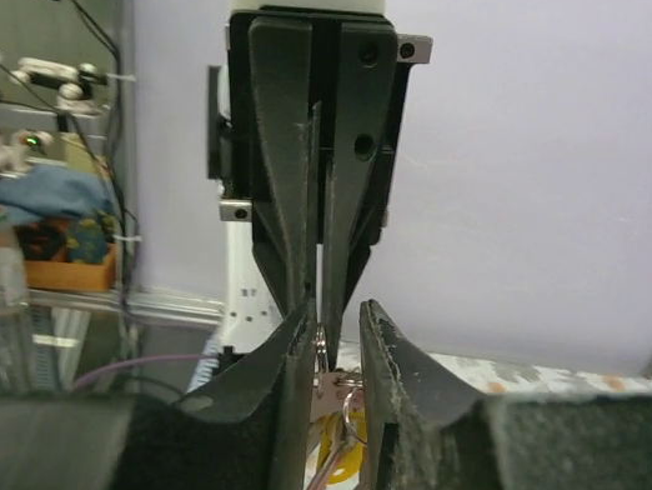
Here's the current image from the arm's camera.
Depth to the spot at pixel column 605, row 205, please. I need it in inches. Tell me briefly. Approximately 31.4 inches.
How far off is the spot at pixel column 169, row 279 from whoever took this picture in inches? Answer in a sentence. Its depth is about 34.7 inches.
I'm wondering how far the spot at pixel column 490, row 256 is from the spot at pixel column 180, row 156. I need it in inches. Answer in a sentence. I get 21.5 inches.
How distant is the spot at pixel column 437, row 304 from the spot at pixel column 541, row 145 in inches? Answer in a sentence. My estimate is 12.8 inches.
